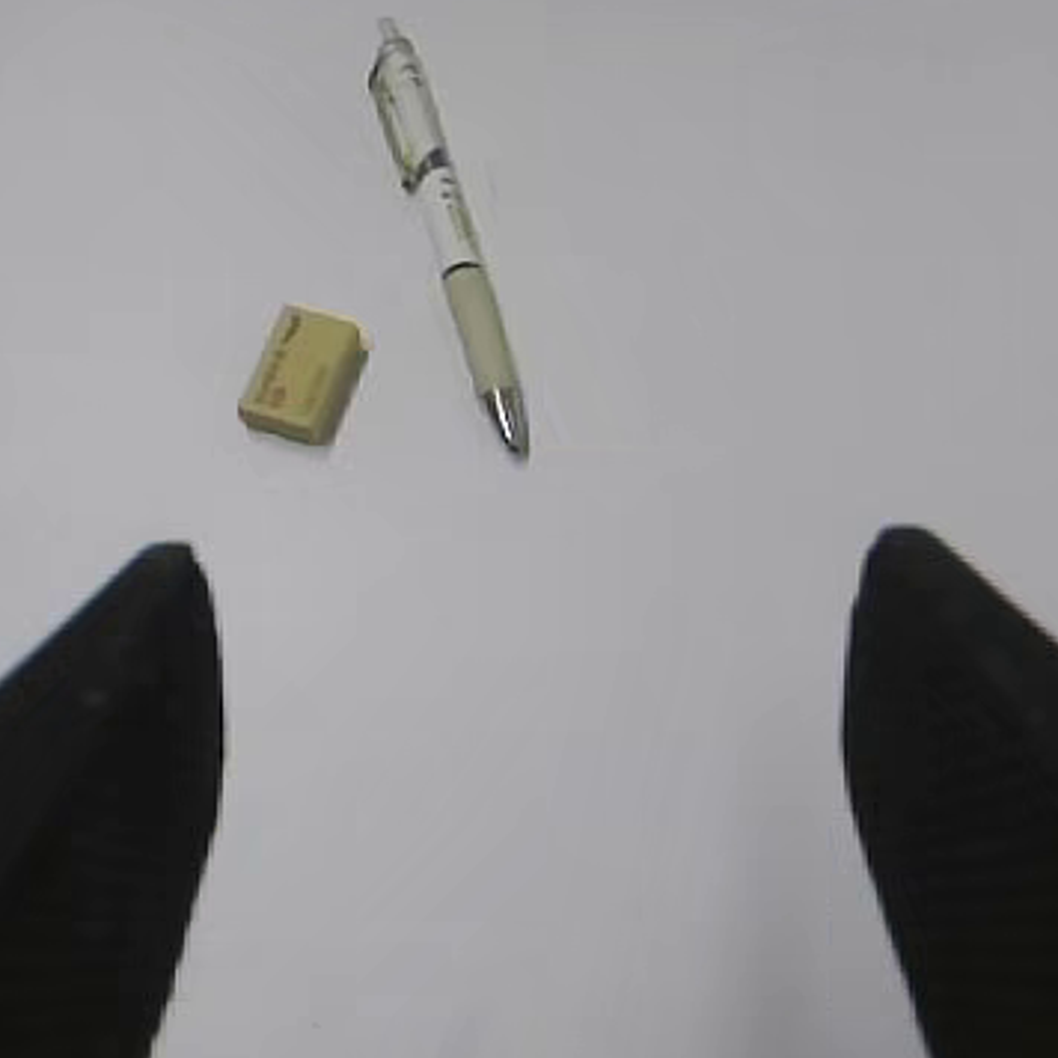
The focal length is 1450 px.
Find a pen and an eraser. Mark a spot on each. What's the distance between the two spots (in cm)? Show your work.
Pen: at (450, 239), depth: about 39.5 cm
Eraser: at (304, 370), depth: about 37.0 cm
Offset across the image: about 5.0 cm
Depth offset = 39.5 - 37.0 = 2.5 cm
Total distance = sqrt(offset across the image^2 + depth offset^2) = sqrt(5.0^2 + 2.5^2) = 5.6 cm
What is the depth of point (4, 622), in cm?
34.9
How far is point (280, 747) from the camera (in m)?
0.334
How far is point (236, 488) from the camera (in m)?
0.366
